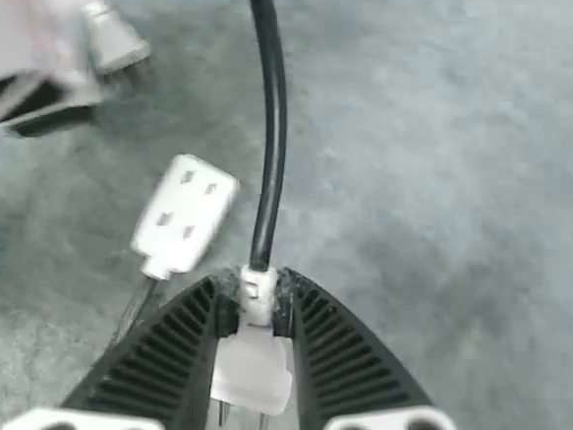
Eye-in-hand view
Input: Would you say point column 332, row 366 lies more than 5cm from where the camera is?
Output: yes
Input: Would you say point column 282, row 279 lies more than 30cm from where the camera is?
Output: no
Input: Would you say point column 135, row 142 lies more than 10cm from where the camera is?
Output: yes
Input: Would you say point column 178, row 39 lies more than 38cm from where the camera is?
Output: no
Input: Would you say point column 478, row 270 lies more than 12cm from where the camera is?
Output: yes
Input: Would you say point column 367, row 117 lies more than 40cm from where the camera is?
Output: no
